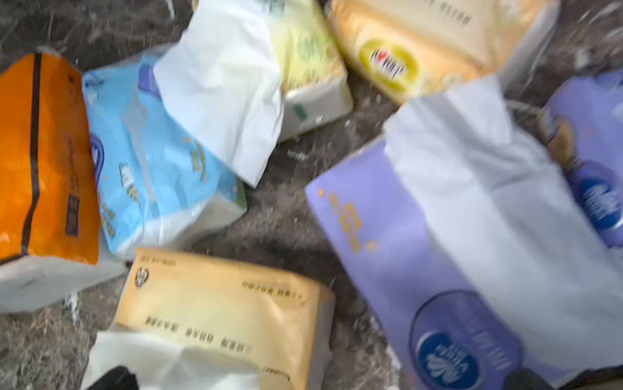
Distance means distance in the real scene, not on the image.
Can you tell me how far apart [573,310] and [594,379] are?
0.264ft

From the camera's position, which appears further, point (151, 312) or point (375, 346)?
point (375, 346)

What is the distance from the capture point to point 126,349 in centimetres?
18.9

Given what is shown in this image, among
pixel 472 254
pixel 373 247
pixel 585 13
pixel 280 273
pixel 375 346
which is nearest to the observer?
pixel 472 254

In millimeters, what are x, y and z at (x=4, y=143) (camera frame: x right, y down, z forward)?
(-196, -31, 233)

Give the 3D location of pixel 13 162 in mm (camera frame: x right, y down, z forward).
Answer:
(-188, -20, 232)

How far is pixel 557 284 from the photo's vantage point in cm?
14.8

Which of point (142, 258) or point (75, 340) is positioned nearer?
point (142, 258)

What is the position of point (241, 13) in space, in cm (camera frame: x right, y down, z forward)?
(-4.8, -11.6, 24.5)

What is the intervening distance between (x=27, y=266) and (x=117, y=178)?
0.07 m

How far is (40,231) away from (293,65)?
0.593 ft

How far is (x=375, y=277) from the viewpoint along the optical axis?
0.18m

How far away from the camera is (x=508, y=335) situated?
0.15m

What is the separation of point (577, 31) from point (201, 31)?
269 mm

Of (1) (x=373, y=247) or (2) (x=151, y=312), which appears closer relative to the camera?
(1) (x=373, y=247)

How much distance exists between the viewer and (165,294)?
209 millimetres

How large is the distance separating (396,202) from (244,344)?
0.337ft

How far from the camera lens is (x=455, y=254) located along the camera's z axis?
6.30 inches

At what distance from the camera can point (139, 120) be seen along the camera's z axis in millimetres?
246

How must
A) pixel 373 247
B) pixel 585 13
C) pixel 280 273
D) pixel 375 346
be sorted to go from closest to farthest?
pixel 373 247, pixel 280 273, pixel 375 346, pixel 585 13

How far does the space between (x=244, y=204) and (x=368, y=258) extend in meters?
0.11

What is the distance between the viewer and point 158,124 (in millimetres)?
244

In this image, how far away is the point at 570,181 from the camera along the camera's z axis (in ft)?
0.66
